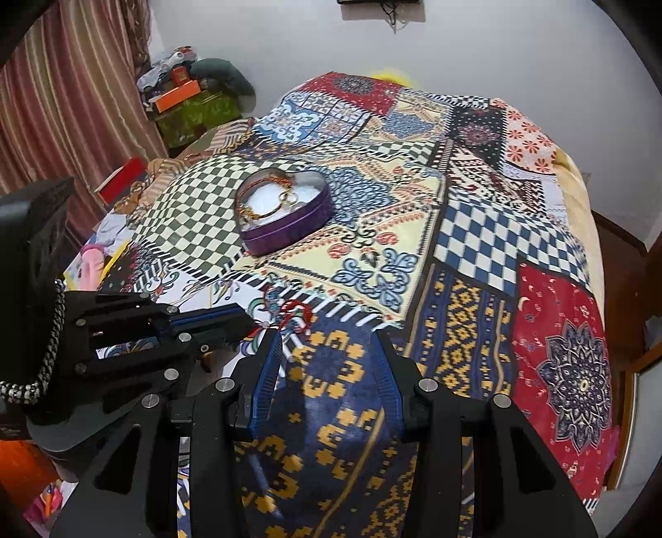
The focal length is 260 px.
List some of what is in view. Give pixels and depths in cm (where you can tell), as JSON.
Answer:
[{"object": "patchwork bedspread", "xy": [476, 248], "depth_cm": 19.7}, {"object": "striped curtain", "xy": [62, 104]}]

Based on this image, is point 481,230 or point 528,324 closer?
point 528,324

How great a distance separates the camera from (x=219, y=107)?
1313 millimetres

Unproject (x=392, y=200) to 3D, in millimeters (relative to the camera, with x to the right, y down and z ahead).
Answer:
(66, -69, 231)

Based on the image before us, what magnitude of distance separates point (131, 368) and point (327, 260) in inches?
5.68

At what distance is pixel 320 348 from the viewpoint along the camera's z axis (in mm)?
146

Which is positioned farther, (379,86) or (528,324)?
(379,86)

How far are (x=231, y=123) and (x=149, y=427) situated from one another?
121.1cm

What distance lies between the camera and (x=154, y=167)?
0.845 meters

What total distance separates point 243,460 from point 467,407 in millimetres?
102

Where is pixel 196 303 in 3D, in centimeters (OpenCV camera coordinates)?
(-9.8, 2.3, 18.1)

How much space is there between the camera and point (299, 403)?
0.401 feet

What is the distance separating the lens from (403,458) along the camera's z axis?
0.095m

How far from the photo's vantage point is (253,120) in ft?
2.907

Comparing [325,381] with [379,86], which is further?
[379,86]

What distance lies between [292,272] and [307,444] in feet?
0.385

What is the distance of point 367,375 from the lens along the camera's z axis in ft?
0.427

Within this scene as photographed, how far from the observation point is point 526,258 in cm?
19.3
